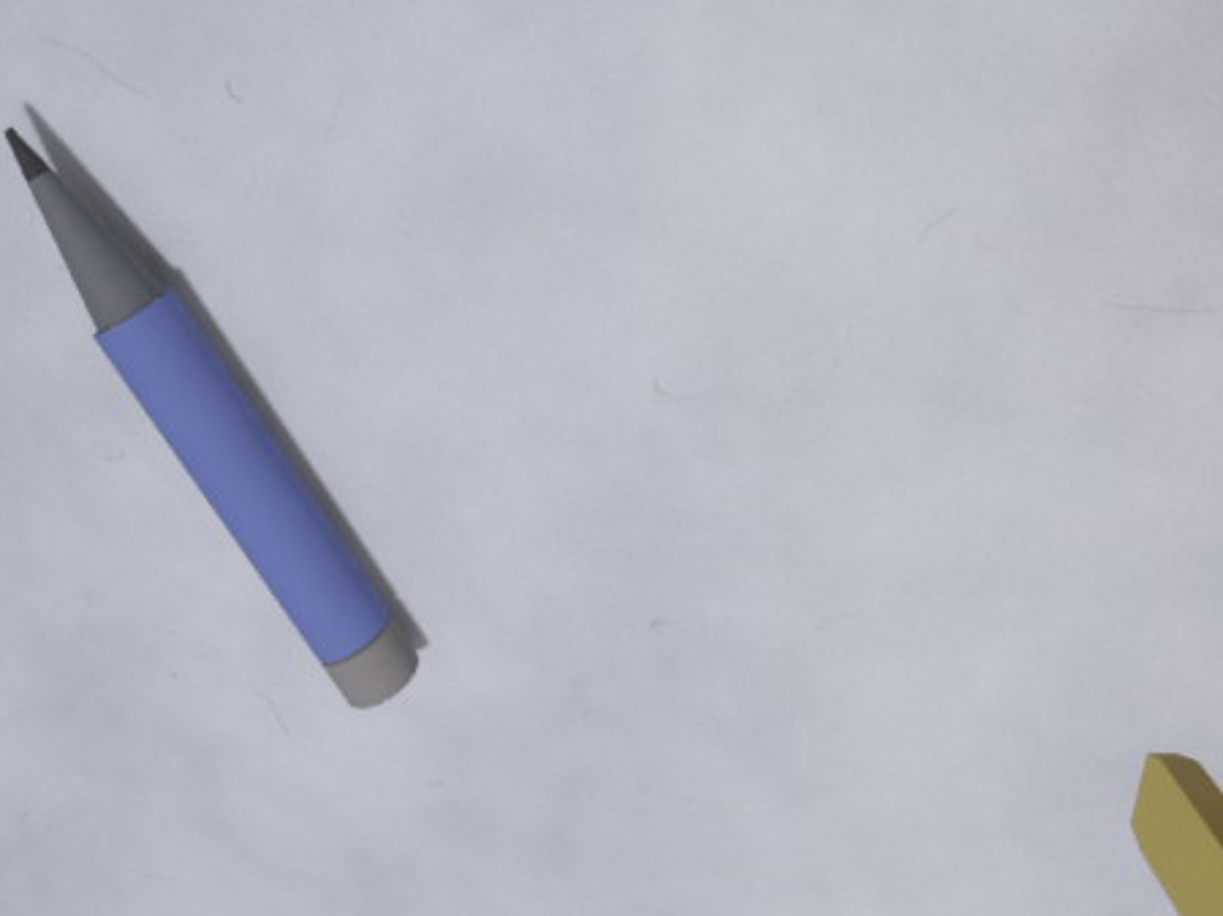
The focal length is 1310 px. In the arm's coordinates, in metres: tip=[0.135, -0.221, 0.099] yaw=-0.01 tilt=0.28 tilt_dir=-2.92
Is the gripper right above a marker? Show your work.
Marker: at (224, 449)
Where the gripper would land: (741, 170)
Gap right in the image ≈ -0.090 m
Gap up in the image ≈ -0.058 m
Image right, in the arm's axes = (cos(yaw), sin(yaw)) = (cos(-0.01), sin(-0.01)) = (1.000, -0.010)
Image up, in the arm's axes = (-sin(yaw), cos(yaw)) = (0.010, 1.000)
Move = gap right × image right + gap up × image up = -0.090 × (1.000, -0.010) + (-0.058) × (0.010, 1.000) = (-0.091, -0.057) m
Goal = tip + move = (0.135, -0.221) + (-0.091, -0.057) = (0.044, -0.278) m
Length of the move = √((-0.091)² + (-0.057)²) = 0.107 m
Lined up (within 0.02 m)? 0.107 ≥ 0.02, so no
